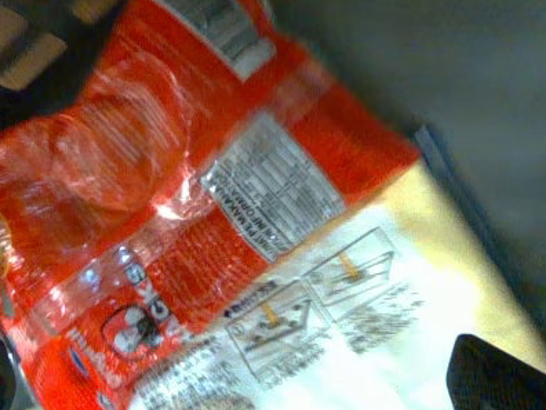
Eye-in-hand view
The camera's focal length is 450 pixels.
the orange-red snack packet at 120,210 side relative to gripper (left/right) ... left
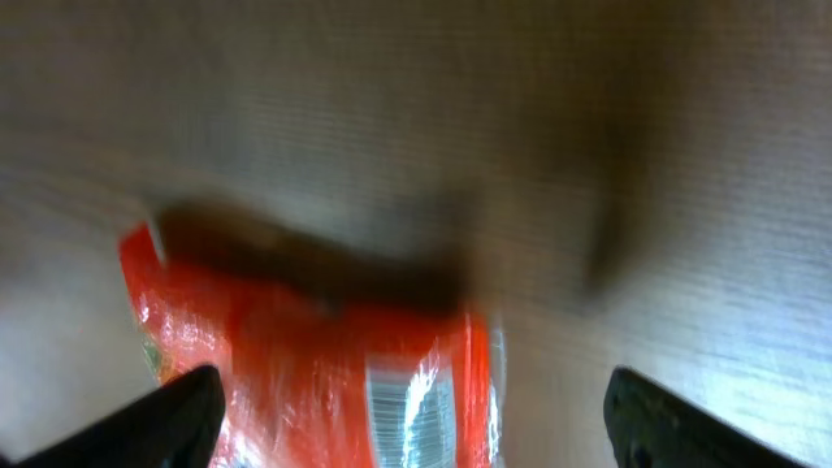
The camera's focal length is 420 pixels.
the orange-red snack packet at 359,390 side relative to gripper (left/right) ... left
